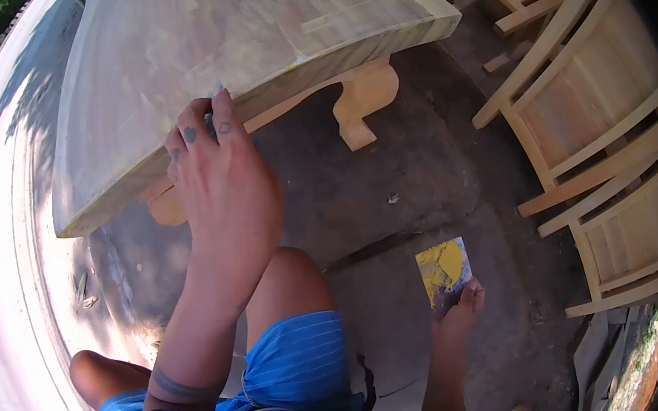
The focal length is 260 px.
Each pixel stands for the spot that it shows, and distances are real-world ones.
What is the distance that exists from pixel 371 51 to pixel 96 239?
1.04 metres

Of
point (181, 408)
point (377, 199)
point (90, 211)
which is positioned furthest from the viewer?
point (377, 199)

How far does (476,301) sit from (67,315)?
162.2 cm

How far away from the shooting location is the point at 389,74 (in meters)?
0.43

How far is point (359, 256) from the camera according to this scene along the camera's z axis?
687mm

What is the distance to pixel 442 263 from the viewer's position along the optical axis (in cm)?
37.1

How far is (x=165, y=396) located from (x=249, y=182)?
22.0cm

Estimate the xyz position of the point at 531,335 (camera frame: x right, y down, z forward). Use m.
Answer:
(0.780, 0.454, 0.665)

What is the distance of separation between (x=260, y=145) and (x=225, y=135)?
57.2 centimetres

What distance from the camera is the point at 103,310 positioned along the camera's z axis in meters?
0.76

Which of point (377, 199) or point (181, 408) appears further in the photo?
point (377, 199)

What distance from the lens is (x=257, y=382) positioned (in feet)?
1.19

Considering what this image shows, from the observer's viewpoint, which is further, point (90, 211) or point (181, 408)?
point (90, 211)

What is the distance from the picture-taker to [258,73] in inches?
9.51

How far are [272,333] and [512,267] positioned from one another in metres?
0.74

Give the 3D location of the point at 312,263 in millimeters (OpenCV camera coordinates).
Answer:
(-26, 96, 430)

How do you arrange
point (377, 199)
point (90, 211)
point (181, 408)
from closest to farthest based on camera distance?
point (181, 408) → point (90, 211) → point (377, 199)

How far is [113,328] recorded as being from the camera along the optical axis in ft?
2.45

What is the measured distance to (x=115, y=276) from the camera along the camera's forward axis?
2.152ft

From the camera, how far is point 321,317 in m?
0.38

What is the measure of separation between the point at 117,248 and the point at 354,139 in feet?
2.79

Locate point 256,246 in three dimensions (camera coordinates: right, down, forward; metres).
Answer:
(-0.048, 0.027, 0.168)

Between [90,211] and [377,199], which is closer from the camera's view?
[90,211]
